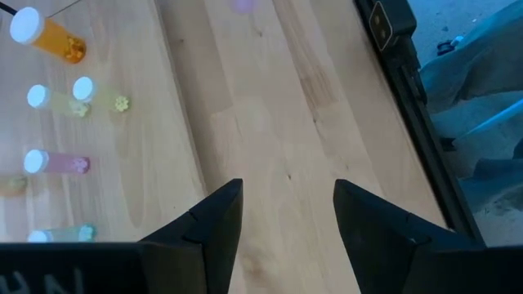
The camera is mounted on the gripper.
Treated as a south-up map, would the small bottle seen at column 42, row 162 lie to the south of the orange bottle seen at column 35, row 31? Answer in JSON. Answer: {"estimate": "no"}
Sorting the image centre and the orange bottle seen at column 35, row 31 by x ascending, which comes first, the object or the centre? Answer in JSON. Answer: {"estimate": "the object"}
